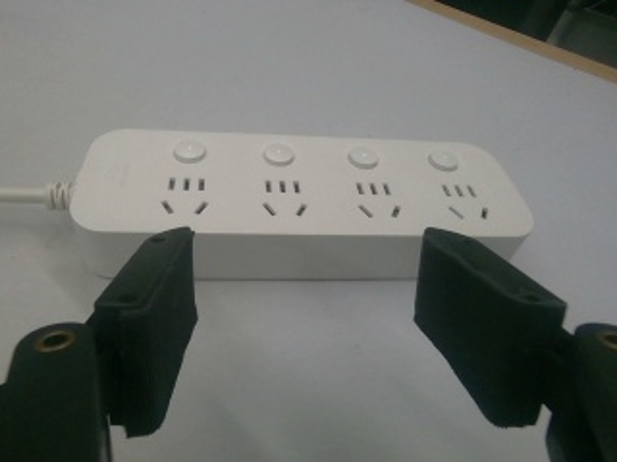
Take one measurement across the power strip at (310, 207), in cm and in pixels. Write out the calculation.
Actual size ≈ 20.0 cm
Edges: (72, 202), (529, 212)
Size in the image = √((529 - 72)² + (212 - 202)²) = 457 px
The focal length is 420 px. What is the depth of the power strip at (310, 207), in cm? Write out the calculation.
Distance = focal length · actual size / size in the image = 420 · 20.0 / 457 = 18.4 cm
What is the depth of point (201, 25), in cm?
36.2
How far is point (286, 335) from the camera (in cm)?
17.2
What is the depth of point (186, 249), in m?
0.09
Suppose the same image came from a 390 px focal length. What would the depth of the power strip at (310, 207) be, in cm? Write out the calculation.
Distance = focal length · actual size / size in the image = 390 · 20.0 / 457 = 17.1 cm
